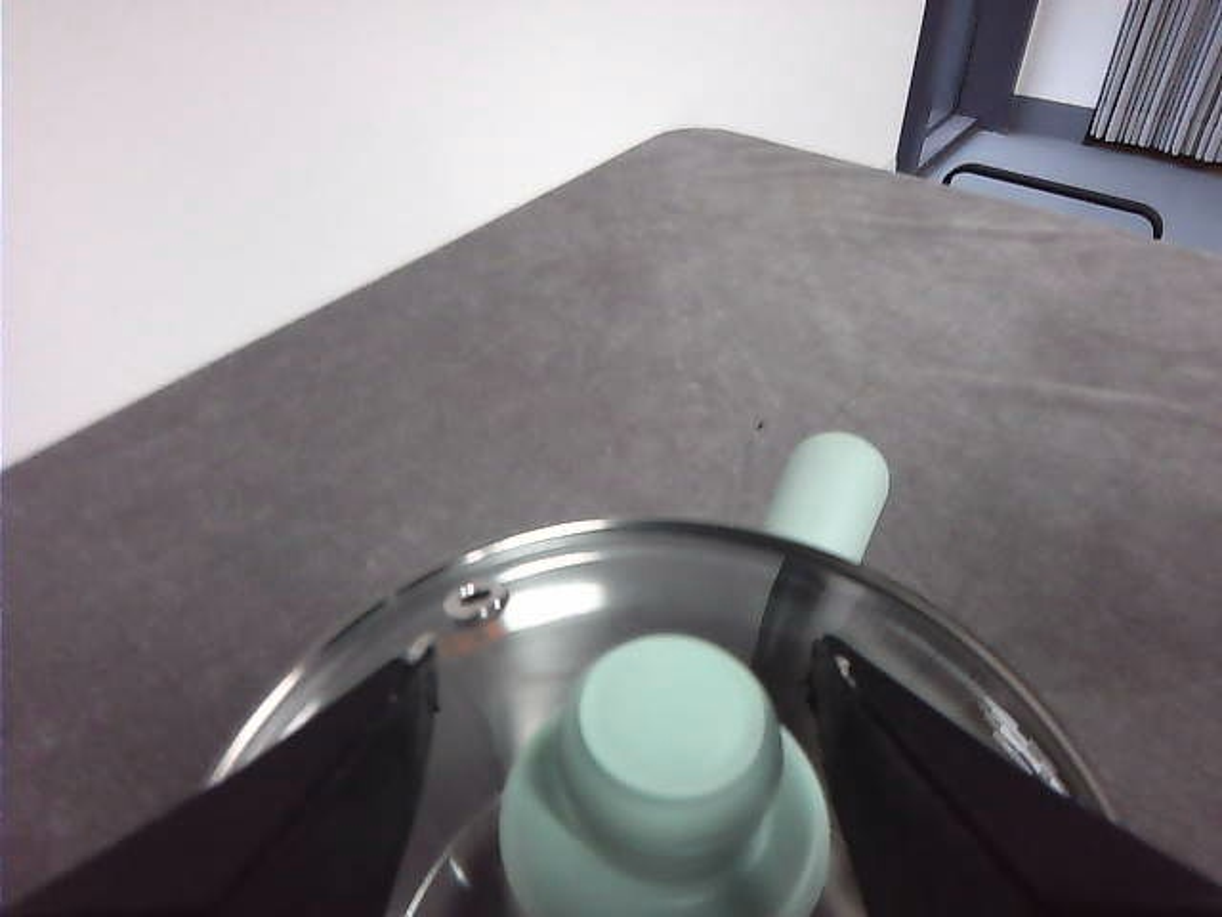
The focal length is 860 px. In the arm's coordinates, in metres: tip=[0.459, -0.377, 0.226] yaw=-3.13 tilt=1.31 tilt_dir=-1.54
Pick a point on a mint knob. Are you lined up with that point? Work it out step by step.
Mint knob: pixel (661, 736)
Spot straight below the gripper: (632, 675)
Gap right in the image ~ 0.004 m
Gap up in the image ~ -0.009 m
Image right, in the arm's axes = (cos(yaw), sin(yaw)) = (cos(-3.13), sin(-3.13)) = (-1.000, -0.012)
Image up, in the arm's axes = (-sin(yaw), cos(yaw)) = (0.012, -1.000)
Move = gap right * image right + gap up * image up = 0.004 * (-1.000, -0.012) + (-0.009) * (0.012, -1.000) = (-0.004, 0.009) m
New position = tip + move = (0.459, -0.377) + (-0.004, 0.009) = (0.455, -0.368) m
Length of the move = sqrt((-0.004)**2 + 0.009**2) = 0.010 m
Lined up (within 0.02 m)? 0.010 < 0.02, so yes
